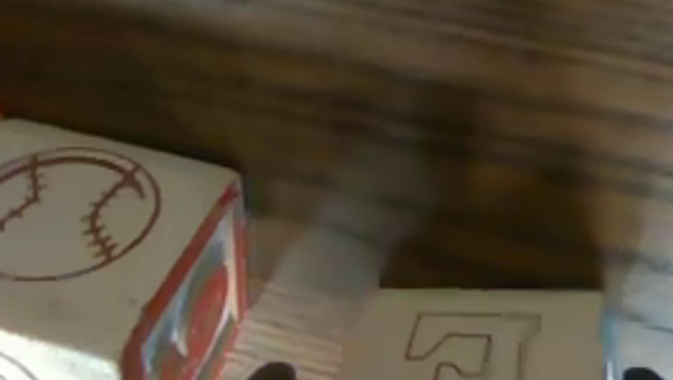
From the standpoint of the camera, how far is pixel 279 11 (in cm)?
8.7

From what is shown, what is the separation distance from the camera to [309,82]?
0.302ft

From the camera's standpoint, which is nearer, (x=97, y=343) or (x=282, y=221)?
(x=97, y=343)

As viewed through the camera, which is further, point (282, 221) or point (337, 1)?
point (282, 221)

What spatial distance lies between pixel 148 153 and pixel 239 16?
0.076 ft

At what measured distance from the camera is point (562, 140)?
3.40 inches

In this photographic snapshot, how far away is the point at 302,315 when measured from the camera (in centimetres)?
11.9

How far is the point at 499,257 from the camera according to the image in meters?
0.100

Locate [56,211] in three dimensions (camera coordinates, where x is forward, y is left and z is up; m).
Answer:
(0.096, 0.030, -0.002)

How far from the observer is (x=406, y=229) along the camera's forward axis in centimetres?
10.2

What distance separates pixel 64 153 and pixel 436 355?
0.050m

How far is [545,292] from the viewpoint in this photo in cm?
9.9

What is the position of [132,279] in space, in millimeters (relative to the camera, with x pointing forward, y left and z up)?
(90, 21, -9)

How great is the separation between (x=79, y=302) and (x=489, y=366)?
0.141ft

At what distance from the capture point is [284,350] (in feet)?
0.411

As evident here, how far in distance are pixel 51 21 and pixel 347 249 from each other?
4.4 centimetres

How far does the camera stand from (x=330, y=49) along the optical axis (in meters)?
0.088

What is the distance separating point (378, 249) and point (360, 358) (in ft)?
0.053

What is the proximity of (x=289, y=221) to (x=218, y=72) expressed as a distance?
2.3 centimetres

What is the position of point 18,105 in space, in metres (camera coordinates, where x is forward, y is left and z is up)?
(0.108, 0.039, 0.011)
